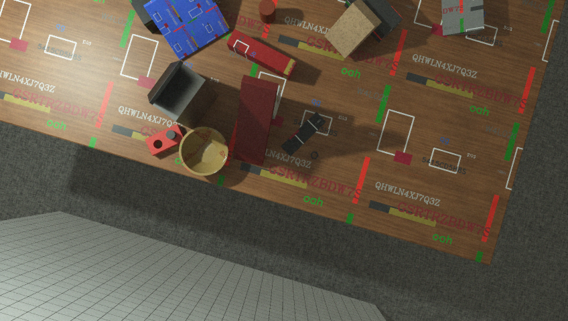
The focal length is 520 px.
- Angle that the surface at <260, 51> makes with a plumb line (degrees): 90
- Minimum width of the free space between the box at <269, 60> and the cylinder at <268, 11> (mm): 43
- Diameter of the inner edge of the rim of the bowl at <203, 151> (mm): 75
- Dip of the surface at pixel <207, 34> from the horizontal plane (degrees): 43
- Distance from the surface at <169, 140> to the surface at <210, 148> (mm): 73
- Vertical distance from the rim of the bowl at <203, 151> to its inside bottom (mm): 40
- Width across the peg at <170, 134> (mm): 16
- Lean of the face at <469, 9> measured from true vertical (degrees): 57
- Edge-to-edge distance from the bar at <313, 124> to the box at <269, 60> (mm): 73
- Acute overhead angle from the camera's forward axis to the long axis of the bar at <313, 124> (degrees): 46
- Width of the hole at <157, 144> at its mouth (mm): 16
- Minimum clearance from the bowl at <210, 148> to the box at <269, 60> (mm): 138
